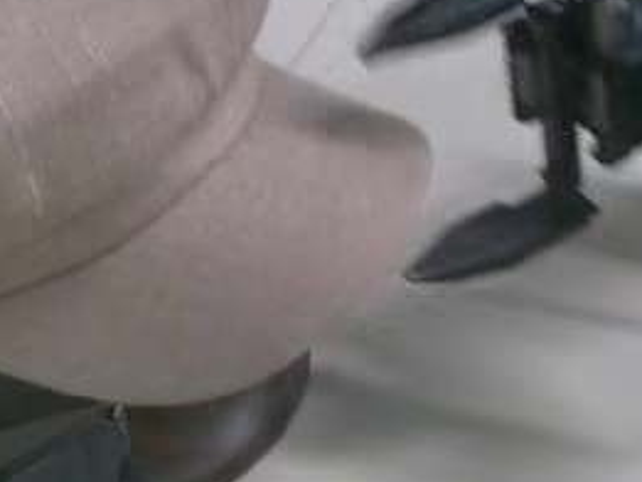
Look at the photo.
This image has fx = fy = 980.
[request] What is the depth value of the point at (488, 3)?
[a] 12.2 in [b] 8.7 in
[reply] [a] 12.2 in
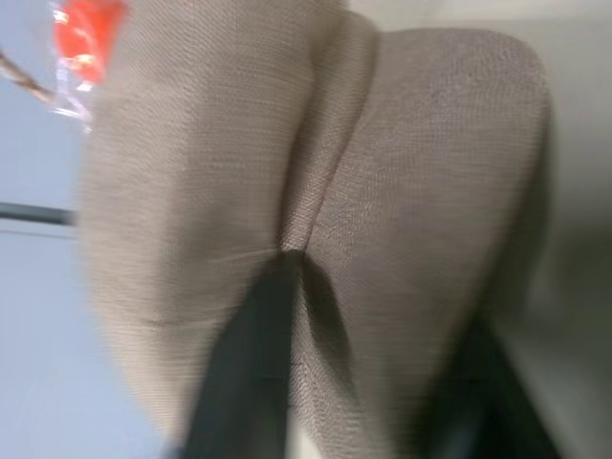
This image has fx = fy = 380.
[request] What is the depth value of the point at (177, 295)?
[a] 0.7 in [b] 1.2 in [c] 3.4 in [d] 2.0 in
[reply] [c] 3.4 in
